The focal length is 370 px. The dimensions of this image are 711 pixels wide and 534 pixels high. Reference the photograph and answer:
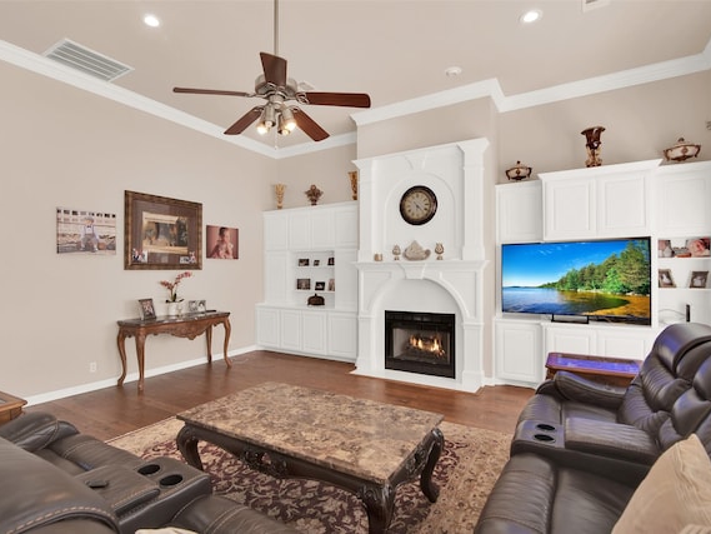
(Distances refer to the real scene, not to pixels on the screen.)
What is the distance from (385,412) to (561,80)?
4.34 m

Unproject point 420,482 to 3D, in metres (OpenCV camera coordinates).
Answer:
(0.40, 1.33, 2.31)

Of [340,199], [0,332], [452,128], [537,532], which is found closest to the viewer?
[537,532]

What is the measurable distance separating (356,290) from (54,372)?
12.3ft

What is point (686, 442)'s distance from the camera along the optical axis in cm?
119

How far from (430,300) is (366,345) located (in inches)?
42.5

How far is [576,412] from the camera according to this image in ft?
8.11

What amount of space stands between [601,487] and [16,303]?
500 cm

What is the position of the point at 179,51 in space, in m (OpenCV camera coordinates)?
(-1.78, -2.17, 3.78)

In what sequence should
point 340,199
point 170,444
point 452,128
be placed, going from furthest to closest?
point 340,199 > point 452,128 > point 170,444

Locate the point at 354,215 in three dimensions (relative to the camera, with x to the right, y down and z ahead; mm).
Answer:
(-18, -775, 5664)

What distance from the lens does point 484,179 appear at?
14.7 ft

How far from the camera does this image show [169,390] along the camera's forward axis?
4356 millimetres

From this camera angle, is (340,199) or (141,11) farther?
(340,199)

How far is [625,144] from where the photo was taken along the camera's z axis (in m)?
4.35

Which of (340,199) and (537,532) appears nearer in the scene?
(537,532)

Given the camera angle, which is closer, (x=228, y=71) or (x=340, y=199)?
(x=228, y=71)

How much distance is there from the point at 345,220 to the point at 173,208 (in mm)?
2459

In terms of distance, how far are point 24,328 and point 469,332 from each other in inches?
189

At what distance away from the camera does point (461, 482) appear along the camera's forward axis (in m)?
2.49

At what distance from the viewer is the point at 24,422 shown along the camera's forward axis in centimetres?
197

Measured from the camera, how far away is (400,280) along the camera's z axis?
5.02 meters

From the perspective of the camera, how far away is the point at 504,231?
4.74m
